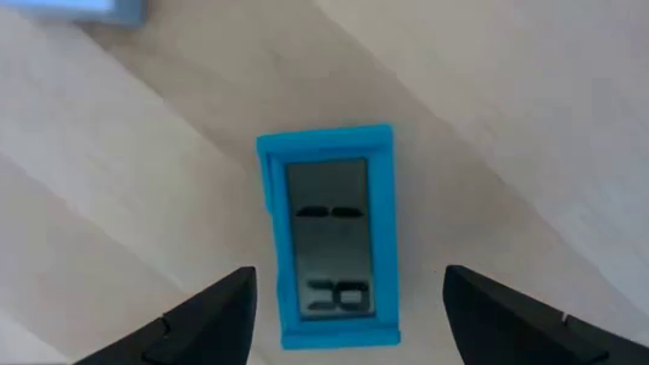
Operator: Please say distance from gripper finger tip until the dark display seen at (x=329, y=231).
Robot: 1.6cm
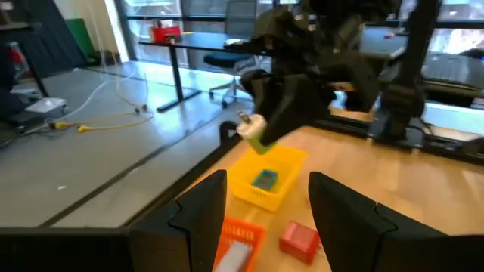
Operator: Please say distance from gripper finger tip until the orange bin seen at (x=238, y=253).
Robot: 26.5cm
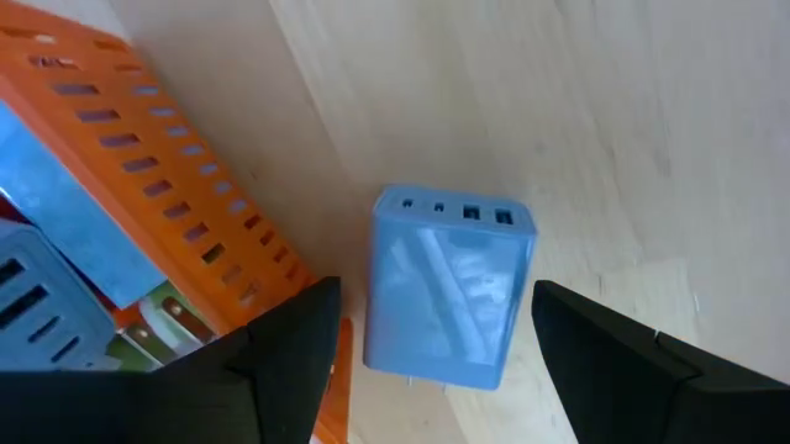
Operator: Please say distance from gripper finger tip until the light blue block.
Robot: 0.7cm
